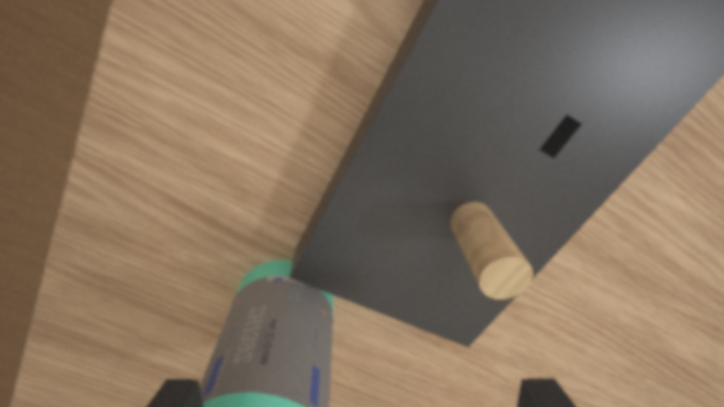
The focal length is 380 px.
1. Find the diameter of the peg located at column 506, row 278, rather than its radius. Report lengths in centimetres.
1.8
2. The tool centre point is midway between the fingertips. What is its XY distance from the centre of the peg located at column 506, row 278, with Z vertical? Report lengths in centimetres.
6.0
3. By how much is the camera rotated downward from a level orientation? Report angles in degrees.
64
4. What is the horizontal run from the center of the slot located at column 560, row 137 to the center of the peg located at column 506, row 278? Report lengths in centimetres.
4.8
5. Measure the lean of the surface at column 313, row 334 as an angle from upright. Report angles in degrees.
0
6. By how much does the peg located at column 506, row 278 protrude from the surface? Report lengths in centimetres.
4.3
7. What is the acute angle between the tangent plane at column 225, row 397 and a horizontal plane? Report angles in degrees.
89
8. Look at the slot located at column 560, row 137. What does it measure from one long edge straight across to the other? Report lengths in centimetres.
0.8
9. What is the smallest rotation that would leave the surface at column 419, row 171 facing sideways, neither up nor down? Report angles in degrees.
90
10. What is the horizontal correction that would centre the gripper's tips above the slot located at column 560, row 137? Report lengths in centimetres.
10.6
